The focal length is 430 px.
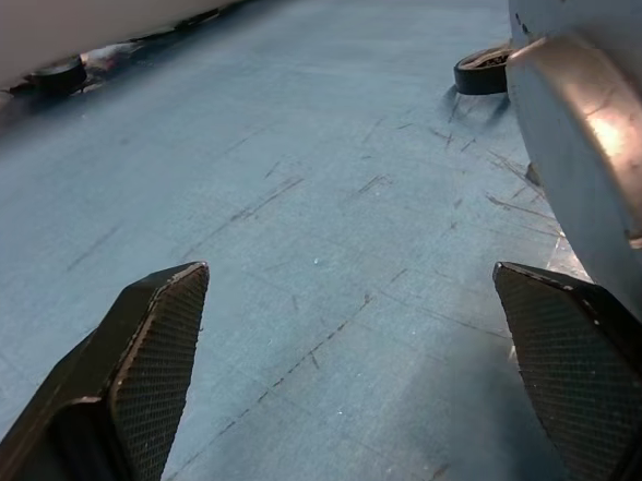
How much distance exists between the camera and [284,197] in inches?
9.23

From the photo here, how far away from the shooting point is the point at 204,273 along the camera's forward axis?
0.336 ft

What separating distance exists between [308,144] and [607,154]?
22.0cm

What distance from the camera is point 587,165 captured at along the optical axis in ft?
0.235

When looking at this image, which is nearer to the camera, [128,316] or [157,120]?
[128,316]

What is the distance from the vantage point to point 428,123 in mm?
265

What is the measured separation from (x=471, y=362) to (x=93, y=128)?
36.6 cm

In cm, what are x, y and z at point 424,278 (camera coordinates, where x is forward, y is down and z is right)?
(17.3, 1.5, 4.1)

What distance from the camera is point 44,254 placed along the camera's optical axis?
0.237 metres

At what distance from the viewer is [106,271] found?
216 mm

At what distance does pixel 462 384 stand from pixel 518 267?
58 millimetres

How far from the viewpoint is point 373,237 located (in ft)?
0.645

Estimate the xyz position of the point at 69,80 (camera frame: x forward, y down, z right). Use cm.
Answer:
(46.2, -17.6, -27.5)

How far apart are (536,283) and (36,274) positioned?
9.43 inches

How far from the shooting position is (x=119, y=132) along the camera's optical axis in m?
0.353

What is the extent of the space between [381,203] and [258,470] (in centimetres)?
13.3

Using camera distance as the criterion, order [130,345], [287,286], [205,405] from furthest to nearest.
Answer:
[287,286] → [205,405] → [130,345]

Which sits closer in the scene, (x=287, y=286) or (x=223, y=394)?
(x=223, y=394)

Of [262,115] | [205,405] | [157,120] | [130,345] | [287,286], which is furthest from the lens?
[157,120]

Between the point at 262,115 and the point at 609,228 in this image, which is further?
the point at 262,115

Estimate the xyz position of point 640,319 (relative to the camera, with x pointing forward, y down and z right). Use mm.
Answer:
(71, 13, 53)

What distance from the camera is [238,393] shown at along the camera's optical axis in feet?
0.483
